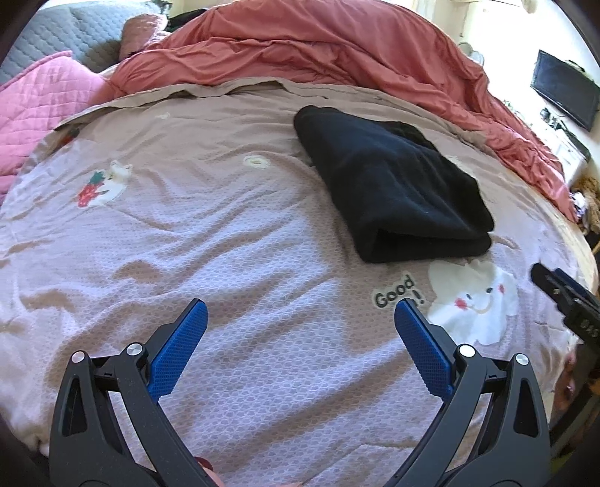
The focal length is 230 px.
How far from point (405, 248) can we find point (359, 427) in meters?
0.14

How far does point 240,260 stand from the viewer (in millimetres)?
168

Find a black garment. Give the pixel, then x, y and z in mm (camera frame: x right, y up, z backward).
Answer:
[393,183], at (77, 46, -176)

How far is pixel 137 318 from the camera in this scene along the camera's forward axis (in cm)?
11.9

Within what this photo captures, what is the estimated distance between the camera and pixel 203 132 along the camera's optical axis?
313mm

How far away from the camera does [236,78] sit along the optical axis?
1.493 feet

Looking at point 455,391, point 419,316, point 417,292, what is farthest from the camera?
point 417,292

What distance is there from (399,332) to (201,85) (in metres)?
0.61

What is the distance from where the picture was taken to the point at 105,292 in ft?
0.42

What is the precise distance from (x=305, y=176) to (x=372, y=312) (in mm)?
172

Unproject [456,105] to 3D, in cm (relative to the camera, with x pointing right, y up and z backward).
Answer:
(49.1, 42.1, -50.6)

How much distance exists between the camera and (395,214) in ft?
0.52

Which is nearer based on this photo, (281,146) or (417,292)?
(417,292)

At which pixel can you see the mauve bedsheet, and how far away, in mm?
(224,243), 176 mm

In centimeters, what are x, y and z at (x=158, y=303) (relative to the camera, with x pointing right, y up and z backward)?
(-9.3, -4.3, -12.8)

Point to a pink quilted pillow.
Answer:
(41, 97)

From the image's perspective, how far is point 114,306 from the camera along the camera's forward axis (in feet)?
0.39

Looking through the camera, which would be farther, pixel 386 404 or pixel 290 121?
pixel 290 121

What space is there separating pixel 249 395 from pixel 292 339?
0.04m

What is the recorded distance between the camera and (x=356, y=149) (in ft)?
0.64
